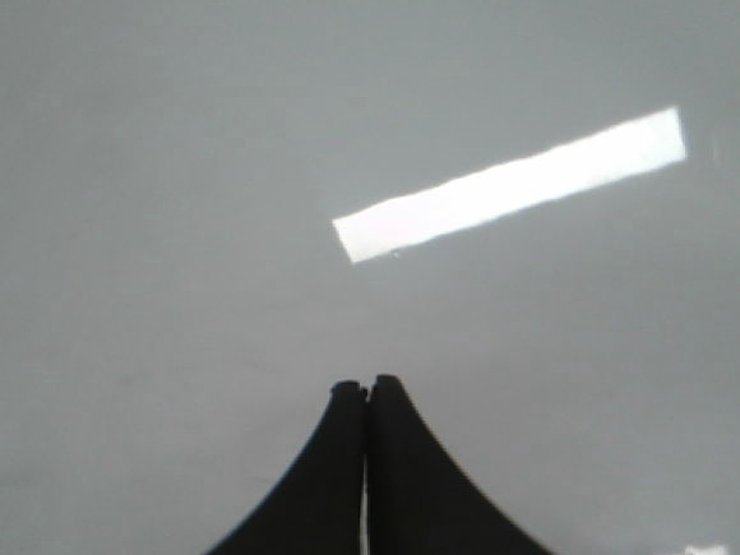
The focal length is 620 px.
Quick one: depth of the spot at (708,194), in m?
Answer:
0.248
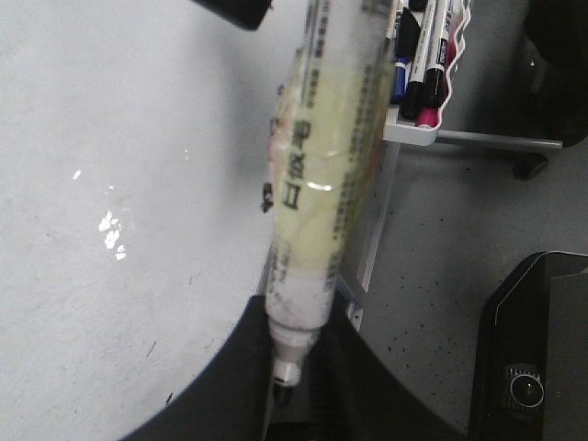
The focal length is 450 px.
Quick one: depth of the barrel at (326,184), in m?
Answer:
0.082
